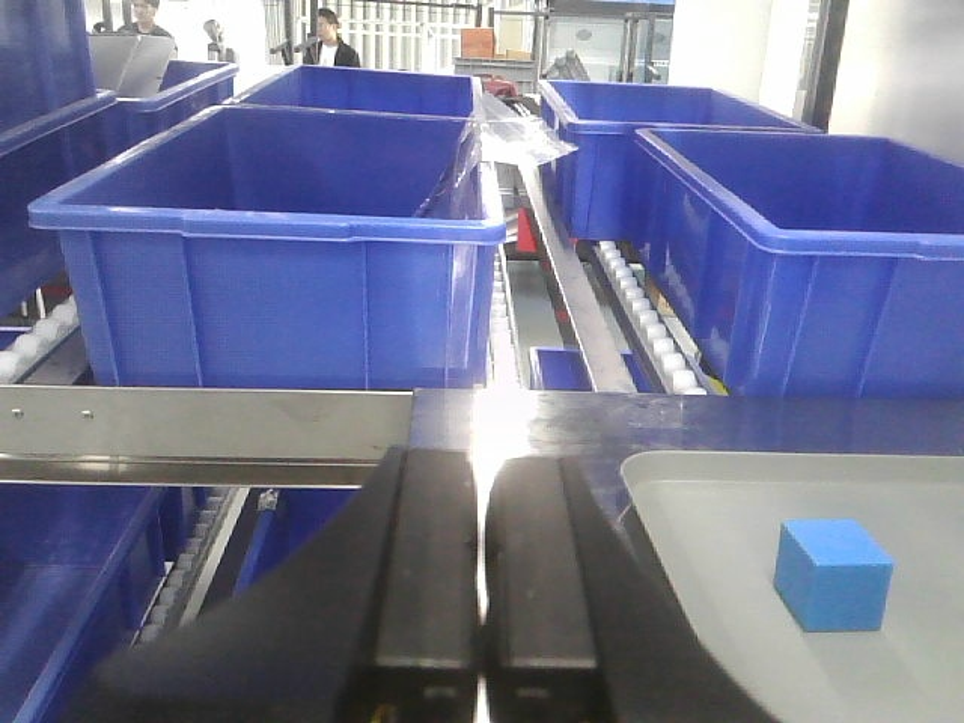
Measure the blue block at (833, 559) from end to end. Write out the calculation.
Real span ≈ 4.8 cm
Opposite edges: (833, 520), (833, 630)
Span in the image = 630 - 520 = 110 px
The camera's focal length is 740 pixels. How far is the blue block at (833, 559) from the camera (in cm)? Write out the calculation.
Distance = focal length · real span / span in the image = 740 · 4.8 / 110 = 32.3 cm
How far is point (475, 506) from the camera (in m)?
0.102
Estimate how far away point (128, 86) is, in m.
1.136
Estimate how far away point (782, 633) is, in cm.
32.9
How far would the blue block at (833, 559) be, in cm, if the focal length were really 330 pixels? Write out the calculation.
Distance = focal length · real span / span in the image = 330 · 4.8 / 110 = 14.4 cm
